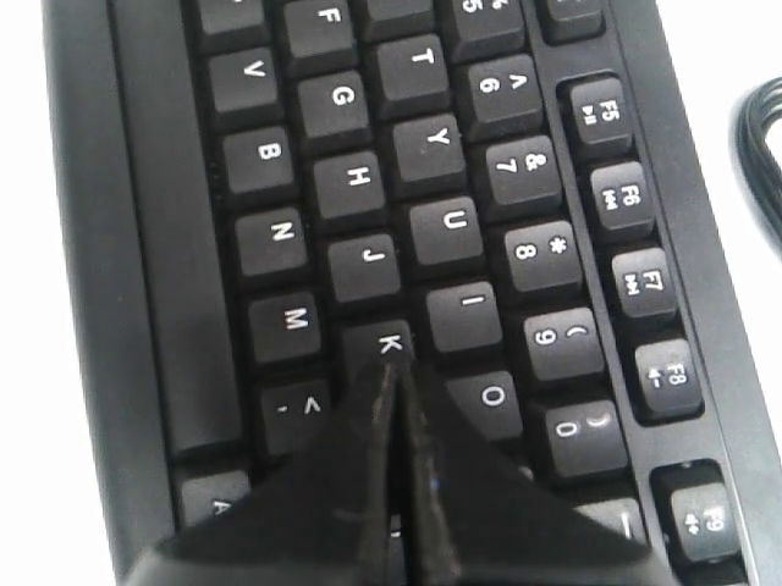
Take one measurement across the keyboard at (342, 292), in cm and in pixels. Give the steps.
Real span ≈ 14.4 cm
Edges: (75, 292), (731, 292)
Span in pixels = 731 - 75 = 656 px
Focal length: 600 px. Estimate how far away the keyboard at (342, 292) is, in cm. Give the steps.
Depth = focal length * real span / span in pixels = 600 * 14.4 / 656 = 13.2 cm
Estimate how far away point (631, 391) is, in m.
0.125
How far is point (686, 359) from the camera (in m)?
0.123
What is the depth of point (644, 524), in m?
0.122
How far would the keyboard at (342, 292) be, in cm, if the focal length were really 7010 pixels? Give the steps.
Depth = focal length * real span / span in pixels = 7010 * 14.4 / 656 = 153.9 cm
